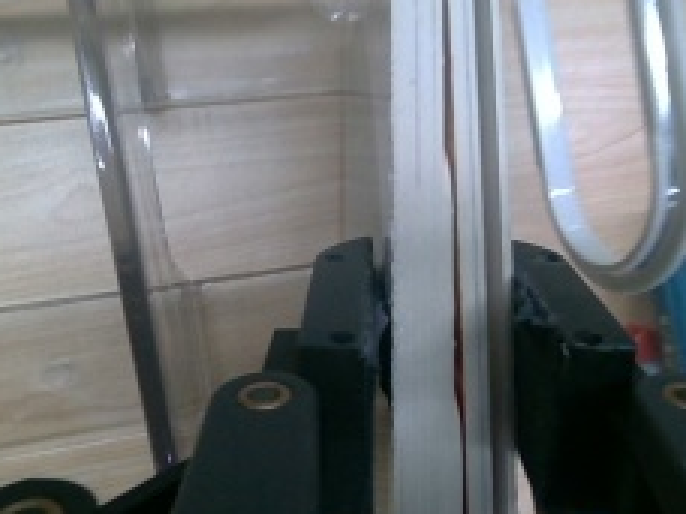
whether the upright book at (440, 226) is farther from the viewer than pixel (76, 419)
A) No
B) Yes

A) No

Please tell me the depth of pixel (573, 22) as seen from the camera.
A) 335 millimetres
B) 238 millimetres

B) 238 millimetres

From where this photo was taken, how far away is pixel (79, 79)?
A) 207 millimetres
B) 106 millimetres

A) 207 millimetres

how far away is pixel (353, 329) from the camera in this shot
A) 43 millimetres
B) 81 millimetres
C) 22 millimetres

B) 81 millimetres

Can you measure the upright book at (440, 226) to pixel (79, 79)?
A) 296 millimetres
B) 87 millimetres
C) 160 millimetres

C) 160 millimetres

